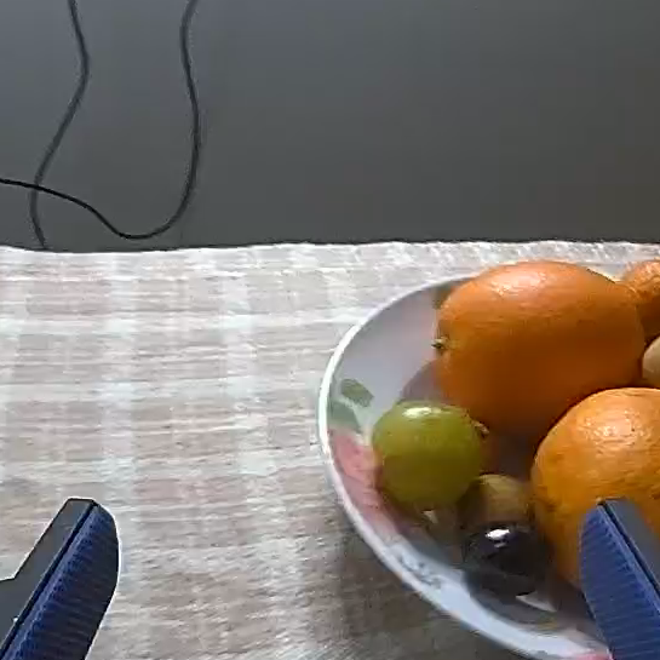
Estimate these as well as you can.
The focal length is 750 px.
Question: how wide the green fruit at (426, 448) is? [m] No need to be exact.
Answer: About 0.03 m

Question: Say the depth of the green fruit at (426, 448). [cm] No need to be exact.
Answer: About 22 cm

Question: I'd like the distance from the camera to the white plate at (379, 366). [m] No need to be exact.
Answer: About 0.27 m

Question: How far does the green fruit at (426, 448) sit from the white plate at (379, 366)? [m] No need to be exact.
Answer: About 0.06 m

